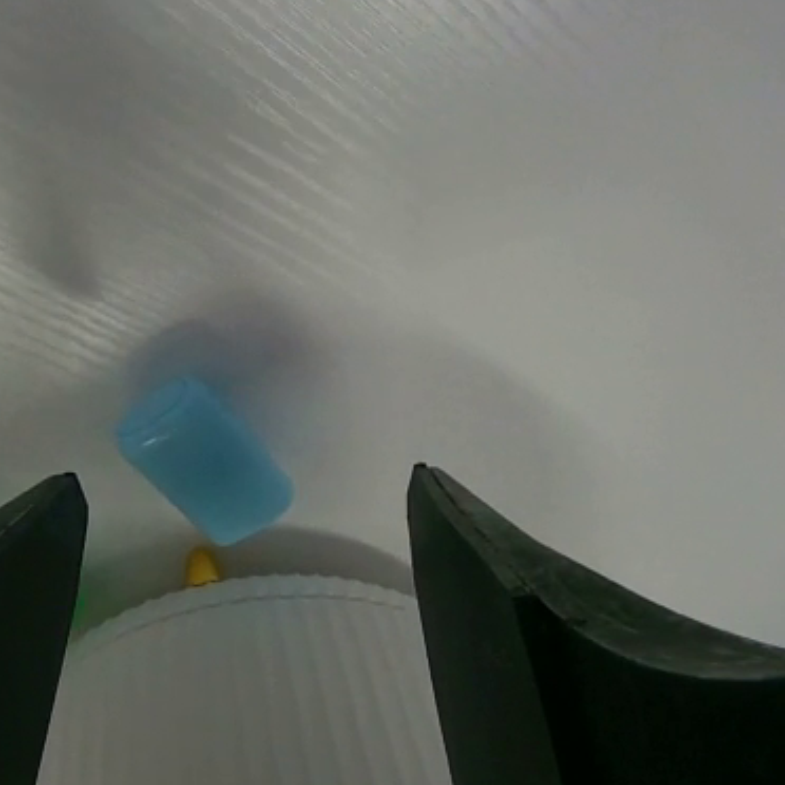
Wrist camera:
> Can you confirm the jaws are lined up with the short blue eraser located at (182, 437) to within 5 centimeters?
yes
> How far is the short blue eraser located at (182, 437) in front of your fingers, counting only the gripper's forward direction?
Looks like 1.0 inches.
